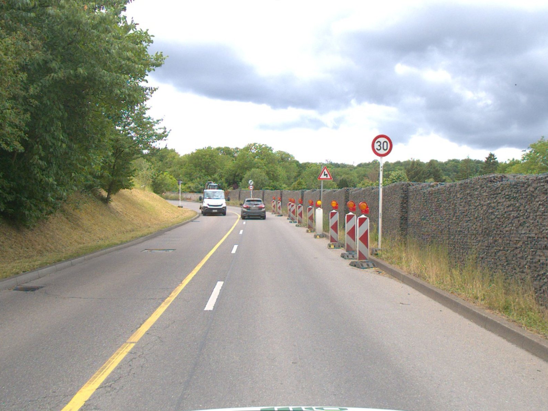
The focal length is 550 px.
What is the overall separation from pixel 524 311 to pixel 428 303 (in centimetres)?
167

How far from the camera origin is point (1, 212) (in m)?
15.4

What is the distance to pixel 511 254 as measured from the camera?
8908mm

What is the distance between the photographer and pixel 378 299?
9168mm

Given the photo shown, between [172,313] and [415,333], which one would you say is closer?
[415,333]

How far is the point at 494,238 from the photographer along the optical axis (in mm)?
9566

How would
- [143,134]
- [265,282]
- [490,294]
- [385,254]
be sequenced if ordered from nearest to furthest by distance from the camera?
[490,294] < [265,282] < [385,254] < [143,134]

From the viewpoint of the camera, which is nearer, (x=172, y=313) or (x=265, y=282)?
(x=172, y=313)

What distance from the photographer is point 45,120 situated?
12.6m

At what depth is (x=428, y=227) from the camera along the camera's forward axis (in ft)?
42.9

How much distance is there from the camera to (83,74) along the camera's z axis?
12155 mm

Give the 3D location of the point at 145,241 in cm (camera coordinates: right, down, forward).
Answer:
(-502, 134, 2165)

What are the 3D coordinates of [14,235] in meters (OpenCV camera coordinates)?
(-6.98, 0.77, 14.91)

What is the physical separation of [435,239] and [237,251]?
700 centimetres

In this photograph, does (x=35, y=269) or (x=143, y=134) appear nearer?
(x=35, y=269)

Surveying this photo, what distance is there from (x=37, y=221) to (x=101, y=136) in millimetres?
2953

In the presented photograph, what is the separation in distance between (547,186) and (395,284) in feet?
12.3

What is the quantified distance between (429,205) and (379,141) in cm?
250

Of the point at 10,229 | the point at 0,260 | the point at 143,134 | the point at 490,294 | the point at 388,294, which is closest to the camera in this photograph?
the point at 490,294

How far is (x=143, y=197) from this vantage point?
42.0m

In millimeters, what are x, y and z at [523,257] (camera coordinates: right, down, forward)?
(3852, 764, 8525)

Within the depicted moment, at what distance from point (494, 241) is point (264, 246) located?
34.9 feet

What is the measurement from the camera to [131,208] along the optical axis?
1280 inches
